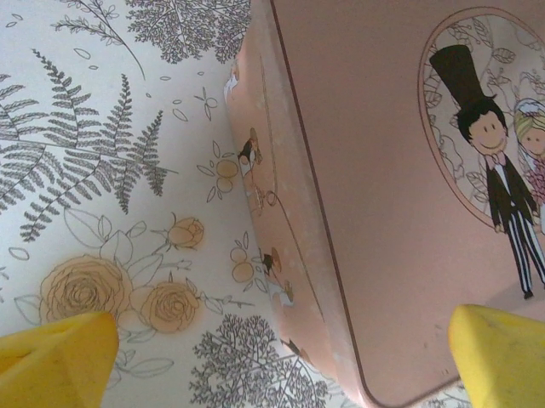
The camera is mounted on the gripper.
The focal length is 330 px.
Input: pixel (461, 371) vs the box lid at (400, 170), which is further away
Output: box lid at (400, 170)
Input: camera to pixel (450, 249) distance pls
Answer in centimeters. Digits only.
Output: 13.6
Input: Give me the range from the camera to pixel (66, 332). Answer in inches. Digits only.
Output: 3.1
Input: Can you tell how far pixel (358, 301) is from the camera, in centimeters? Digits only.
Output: 11.7
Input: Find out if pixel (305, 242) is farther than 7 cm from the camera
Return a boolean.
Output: True
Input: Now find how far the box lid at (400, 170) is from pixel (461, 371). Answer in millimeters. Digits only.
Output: 73
